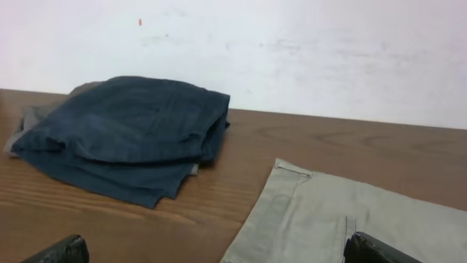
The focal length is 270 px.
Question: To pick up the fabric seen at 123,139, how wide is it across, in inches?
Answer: 10.0 in

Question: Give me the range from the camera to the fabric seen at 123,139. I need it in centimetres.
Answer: 38.9 cm

